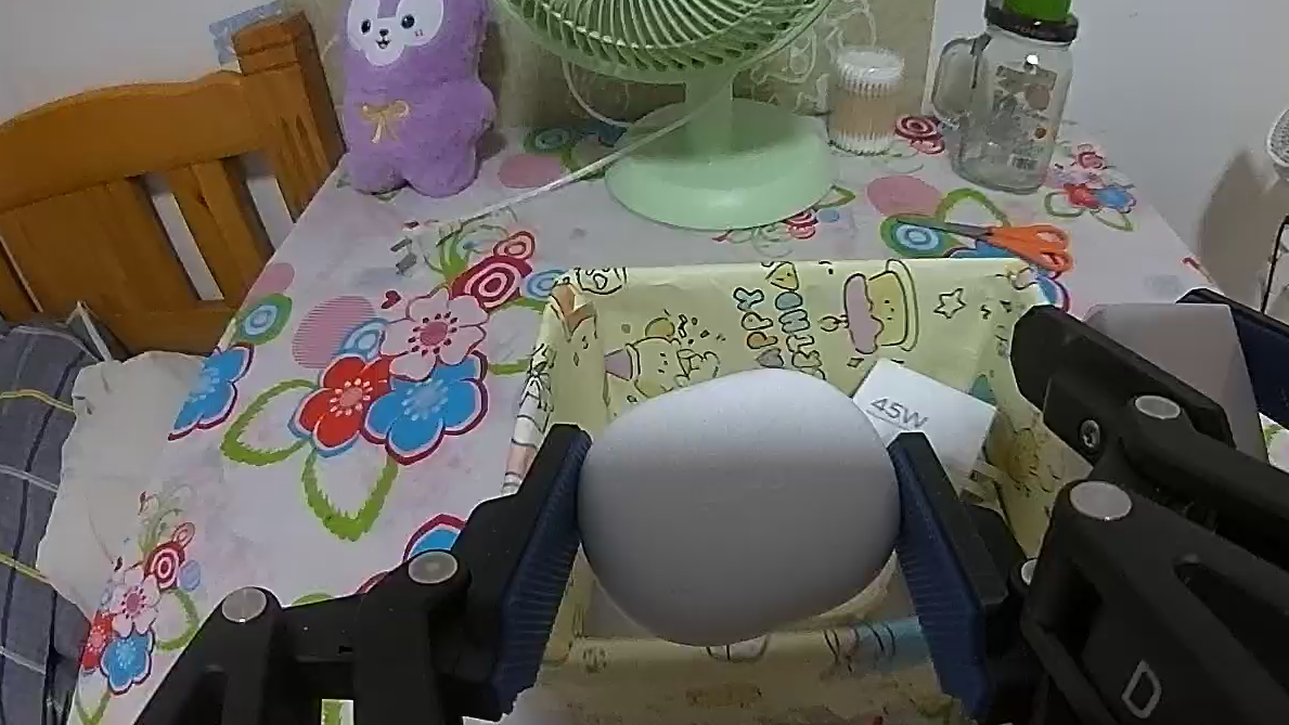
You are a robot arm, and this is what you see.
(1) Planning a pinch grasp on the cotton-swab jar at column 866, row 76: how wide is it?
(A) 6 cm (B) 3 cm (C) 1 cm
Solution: (A)
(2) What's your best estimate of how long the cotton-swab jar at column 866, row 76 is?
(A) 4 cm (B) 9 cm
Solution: (B)
